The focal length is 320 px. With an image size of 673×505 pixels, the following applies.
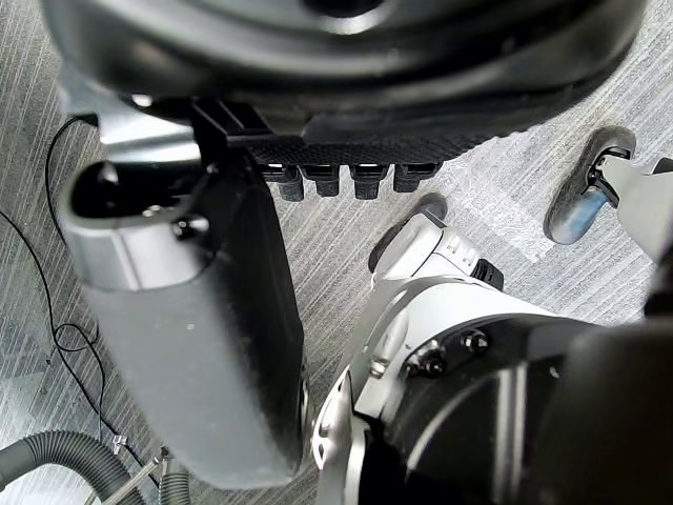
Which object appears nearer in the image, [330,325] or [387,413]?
[387,413]

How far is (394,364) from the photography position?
128mm

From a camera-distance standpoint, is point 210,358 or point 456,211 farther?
point 456,211

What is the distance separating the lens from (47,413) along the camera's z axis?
1026mm

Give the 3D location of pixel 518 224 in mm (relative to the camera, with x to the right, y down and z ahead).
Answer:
(337, -61, 607)

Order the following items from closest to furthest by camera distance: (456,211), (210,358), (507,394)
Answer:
1. (210,358)
2. (507,394)
3. (456,211)

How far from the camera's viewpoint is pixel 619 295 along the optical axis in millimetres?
603

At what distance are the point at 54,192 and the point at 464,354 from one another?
41.39 inches

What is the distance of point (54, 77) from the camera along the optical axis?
73.1 cm

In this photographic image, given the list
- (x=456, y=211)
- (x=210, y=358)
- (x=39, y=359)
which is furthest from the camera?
(x=39, y=359)

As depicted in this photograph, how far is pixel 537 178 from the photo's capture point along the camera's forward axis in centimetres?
58.0

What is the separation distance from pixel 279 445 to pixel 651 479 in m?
0.06

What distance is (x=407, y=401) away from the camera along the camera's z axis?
0.337 ft

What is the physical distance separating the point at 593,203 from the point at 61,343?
4.369 ft

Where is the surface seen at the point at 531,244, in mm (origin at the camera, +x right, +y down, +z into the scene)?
(364, -23, 611)

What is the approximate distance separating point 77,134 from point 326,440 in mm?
944

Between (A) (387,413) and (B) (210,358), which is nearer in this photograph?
(B) (210,358)

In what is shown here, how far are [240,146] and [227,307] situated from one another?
0.03 metres

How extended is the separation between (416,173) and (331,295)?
24.45 inches

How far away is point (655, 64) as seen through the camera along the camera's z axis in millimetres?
502

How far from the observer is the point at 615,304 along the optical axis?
0.61 m

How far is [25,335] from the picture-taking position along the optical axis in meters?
0.96

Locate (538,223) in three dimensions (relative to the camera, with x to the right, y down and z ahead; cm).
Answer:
(37.1, -6.2, 59.9)
